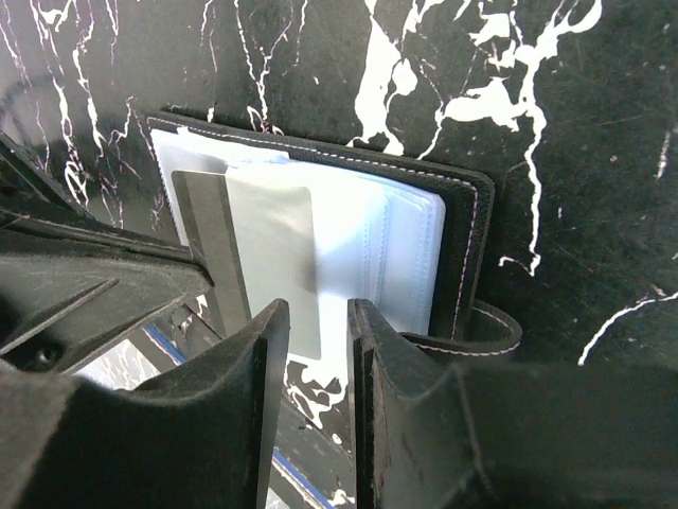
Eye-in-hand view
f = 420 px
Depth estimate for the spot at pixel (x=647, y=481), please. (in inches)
1.2 inches
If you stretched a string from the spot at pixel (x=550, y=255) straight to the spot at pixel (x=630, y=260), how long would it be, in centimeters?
1.8 centimeters
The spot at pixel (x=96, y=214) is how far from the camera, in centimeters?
28.7 centimeters
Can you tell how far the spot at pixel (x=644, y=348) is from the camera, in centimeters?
10.6 centimeters
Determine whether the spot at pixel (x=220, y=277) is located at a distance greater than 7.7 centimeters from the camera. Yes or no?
yes
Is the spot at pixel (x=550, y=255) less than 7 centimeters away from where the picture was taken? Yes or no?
no
